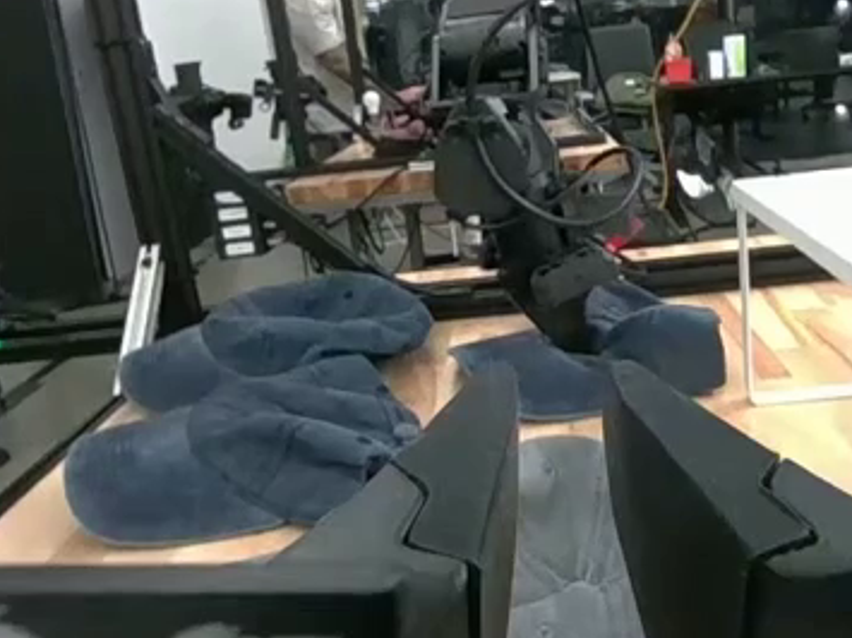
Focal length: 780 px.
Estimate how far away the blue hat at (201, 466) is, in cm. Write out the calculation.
Actual span ≈ 21.4 cm
Edges: (67, 496), (417, 420)
Span in pixels = √((417 − 67)² + (496 − 420)²) = 358 px
Distance = focal length × actual span / span in pixels = 780 × 21.4 / 358 = 46.6 cm
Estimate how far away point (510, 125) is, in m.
0.50
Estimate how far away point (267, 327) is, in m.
0.63
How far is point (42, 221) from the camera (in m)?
3.63
